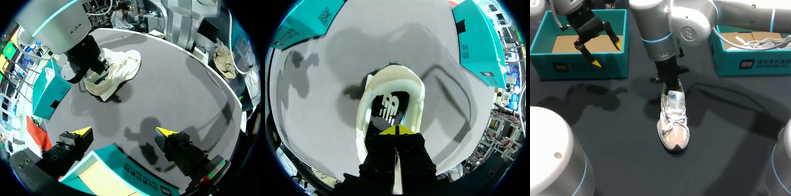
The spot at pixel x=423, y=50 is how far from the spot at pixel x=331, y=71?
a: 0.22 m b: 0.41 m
a
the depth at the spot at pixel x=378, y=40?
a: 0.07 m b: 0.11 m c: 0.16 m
c
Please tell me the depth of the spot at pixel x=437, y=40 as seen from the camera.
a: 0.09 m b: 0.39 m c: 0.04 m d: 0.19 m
d
